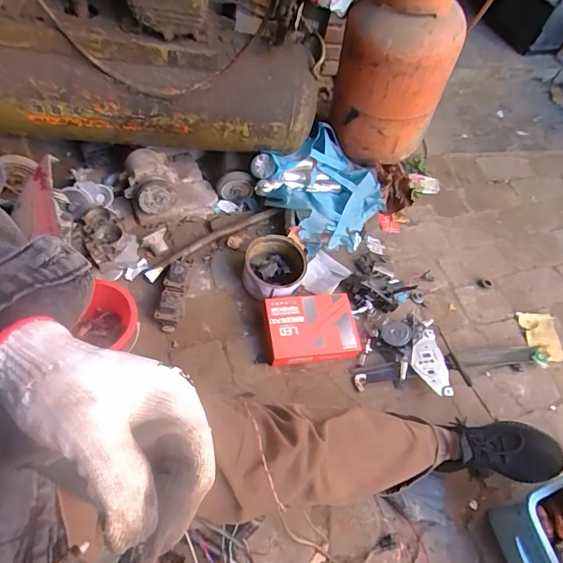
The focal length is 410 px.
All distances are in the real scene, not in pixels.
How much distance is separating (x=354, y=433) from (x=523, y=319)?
0.699 meters

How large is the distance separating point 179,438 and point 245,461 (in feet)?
1.301

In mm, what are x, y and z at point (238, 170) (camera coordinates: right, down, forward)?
(-121, -313, 1158)

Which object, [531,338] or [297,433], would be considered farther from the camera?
[531,338]

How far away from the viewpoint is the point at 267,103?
975 millimetres

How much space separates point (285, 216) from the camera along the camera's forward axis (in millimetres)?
1120

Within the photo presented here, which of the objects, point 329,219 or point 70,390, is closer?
point 70,390

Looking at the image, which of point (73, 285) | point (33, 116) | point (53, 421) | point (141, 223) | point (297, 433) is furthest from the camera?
point (141, 223)

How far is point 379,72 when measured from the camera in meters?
1.049

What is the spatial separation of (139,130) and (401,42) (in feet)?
2.163

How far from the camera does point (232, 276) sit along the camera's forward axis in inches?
42.52

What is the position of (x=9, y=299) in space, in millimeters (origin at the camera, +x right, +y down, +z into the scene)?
(-166, 11, 251)

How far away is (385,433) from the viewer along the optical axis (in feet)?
2.458

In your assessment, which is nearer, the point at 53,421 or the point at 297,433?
the point at 53,421

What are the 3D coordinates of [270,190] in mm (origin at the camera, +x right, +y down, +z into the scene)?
(-30, -252, 1133)

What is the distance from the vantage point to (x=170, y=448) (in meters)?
0.212

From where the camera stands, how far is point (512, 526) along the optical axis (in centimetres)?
77.4

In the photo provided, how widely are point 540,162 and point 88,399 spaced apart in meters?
1.832

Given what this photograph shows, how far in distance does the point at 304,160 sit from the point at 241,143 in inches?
8.39

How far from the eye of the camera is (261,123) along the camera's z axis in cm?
101.8

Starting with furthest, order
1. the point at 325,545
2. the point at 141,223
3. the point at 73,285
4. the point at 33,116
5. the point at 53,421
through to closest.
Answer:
1. the point at 141,223
2. the point at 33,116
3. the point at 325,545
4. the point at 73,285
5. the point at 53,421

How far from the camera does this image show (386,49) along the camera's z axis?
0.992 m

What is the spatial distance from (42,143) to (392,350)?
106.8cm
